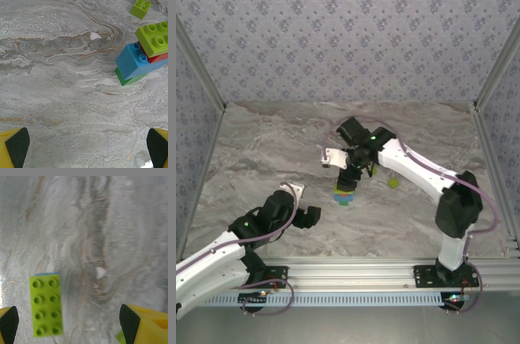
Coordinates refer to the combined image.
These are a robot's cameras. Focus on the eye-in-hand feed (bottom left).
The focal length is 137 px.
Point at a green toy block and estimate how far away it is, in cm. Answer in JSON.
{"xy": [46, 316], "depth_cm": 13.9}
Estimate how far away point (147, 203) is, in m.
0.261
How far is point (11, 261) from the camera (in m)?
0.244
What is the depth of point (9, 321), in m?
0.083
